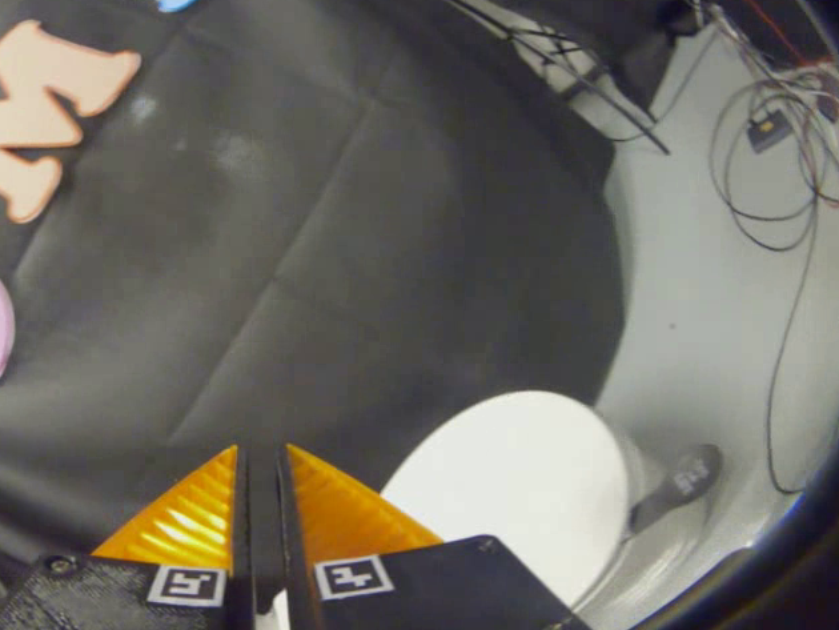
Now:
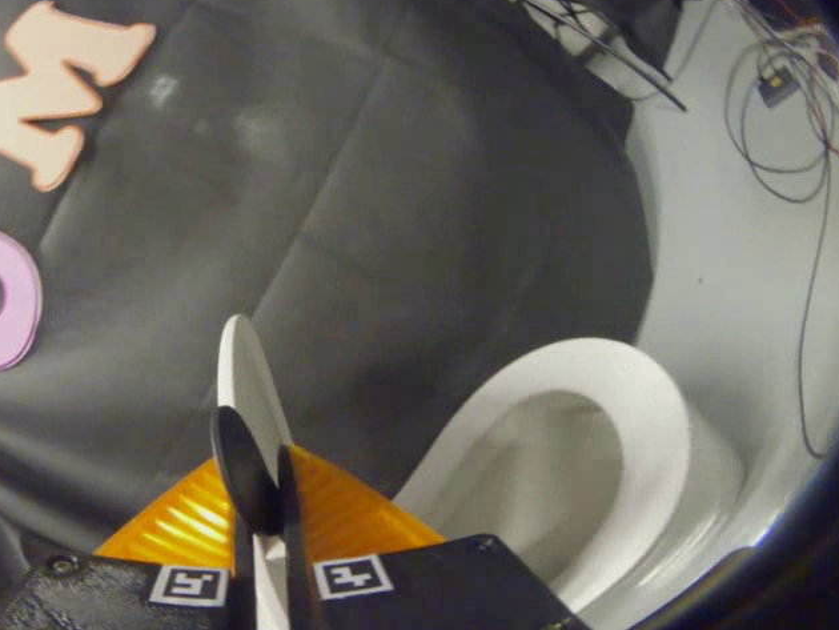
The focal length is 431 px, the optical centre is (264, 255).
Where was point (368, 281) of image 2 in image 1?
[340, 326]
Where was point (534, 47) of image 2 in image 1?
[521, 86]
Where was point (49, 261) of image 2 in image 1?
[22, 292]
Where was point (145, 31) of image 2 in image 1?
[130, 60]
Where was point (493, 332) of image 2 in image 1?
[462, 376]
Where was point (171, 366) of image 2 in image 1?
[141, 401]
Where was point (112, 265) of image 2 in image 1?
[85, 301]
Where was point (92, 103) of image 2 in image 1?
[72, 134]
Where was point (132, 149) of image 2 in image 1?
[110, 184]
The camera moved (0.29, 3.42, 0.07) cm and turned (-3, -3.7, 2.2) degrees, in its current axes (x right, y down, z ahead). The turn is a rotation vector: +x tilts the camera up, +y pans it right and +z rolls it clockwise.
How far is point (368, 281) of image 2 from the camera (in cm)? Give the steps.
Match in image 1: (340, 326)
Lens distortion: too large to triangulate
Depth by eye ≈ 54.7 cm
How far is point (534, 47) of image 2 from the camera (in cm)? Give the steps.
Match in image 1: (521, 86)
Lens distortion: too large to triangulate
Depth by eye ≈ 65.9 cm
